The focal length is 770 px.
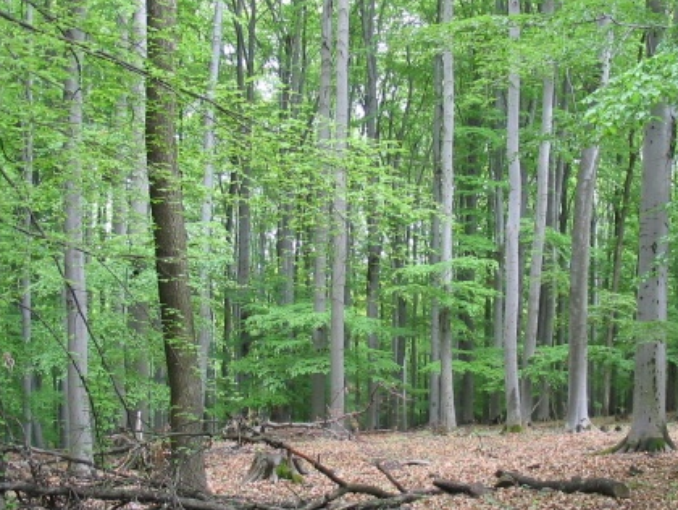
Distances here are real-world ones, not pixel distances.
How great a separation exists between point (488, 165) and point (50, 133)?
1933cm

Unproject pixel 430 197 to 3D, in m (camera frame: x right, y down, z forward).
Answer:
(1.21, -0.76, 10.17)

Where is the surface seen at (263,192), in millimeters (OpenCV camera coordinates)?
(-996, -830, 10446)

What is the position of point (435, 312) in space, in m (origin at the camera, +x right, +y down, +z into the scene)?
(2.77, 1.65, 22.00)

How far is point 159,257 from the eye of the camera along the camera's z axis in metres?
8.65

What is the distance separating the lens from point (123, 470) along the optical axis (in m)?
7.67

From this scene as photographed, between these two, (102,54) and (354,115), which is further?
(354,115)

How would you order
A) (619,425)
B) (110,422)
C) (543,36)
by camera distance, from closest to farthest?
(543,36) → (110,422) → (619,425)

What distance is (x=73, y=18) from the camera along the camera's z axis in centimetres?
690

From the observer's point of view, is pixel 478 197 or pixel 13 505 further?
pixel 478 197

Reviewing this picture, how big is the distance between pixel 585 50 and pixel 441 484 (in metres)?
6.46

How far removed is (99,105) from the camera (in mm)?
8578

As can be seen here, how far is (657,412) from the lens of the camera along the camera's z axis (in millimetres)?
11142

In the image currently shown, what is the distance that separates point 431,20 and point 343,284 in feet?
39.5

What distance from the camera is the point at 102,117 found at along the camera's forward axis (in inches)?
326

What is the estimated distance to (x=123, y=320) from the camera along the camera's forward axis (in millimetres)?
13164

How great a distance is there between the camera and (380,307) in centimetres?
3116

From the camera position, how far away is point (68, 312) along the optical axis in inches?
469

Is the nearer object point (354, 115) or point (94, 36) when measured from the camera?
point (94, 36)

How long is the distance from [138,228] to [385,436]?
8.96 meters

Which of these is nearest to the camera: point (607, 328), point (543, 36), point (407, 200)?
point (407, 200)

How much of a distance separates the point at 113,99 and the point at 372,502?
524 centimetres

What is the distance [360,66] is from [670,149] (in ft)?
53.3
